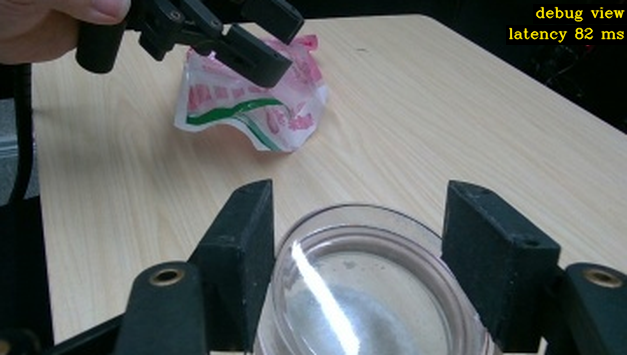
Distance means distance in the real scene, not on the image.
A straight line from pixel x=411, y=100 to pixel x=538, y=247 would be 15.3 inches long.
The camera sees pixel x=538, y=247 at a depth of 2.7 inches.
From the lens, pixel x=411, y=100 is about 17.2 inches away.
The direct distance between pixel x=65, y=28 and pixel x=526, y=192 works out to 14.8 inches.
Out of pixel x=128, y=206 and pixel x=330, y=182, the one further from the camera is pixel x=330, y=182.
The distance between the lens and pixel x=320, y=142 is 13.9 inches.
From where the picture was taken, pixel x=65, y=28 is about 9.4 inches away.
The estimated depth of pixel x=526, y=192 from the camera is 13.3 inches.
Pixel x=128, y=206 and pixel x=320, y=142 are 6.6 inches apart.
